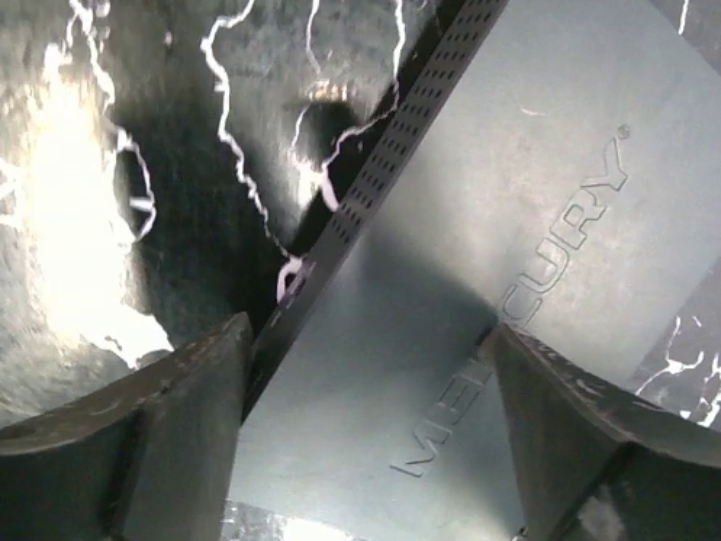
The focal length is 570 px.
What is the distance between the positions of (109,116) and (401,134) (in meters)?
0.068

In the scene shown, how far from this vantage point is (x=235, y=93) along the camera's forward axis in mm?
137

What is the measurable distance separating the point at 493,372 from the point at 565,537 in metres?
0.057

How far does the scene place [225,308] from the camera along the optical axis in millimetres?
156

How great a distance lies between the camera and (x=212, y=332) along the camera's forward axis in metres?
0.130

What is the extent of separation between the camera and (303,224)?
0.500 feet

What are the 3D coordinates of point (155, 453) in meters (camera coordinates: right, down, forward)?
(-0.030, 0.027, 0.085)

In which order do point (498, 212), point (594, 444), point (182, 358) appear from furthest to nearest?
1. point (498, 212)
2. point (182, 358)
3. point (594, 444)

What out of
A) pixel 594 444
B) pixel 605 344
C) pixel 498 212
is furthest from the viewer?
pixel 605 344

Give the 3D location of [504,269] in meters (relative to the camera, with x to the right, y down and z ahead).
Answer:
(0.036, 0.000, 0.141)

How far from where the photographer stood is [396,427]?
0.151 m

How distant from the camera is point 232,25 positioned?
131 millimetres

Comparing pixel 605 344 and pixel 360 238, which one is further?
pixel 605 344

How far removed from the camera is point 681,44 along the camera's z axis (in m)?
0.130

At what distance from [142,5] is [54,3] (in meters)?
0.018

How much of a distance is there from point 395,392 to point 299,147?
0.068 m

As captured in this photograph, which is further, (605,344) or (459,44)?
(605,344)

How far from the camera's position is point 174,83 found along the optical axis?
0.436 ft

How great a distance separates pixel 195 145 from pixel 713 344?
0.196 metres

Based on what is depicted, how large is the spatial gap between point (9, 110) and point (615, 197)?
14.4 centimetres

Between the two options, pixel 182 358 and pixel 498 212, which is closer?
pixel 182 358

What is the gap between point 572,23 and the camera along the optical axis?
123 millimetres

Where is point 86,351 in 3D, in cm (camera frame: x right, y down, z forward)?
(-7.2, 2.1, 15.1)
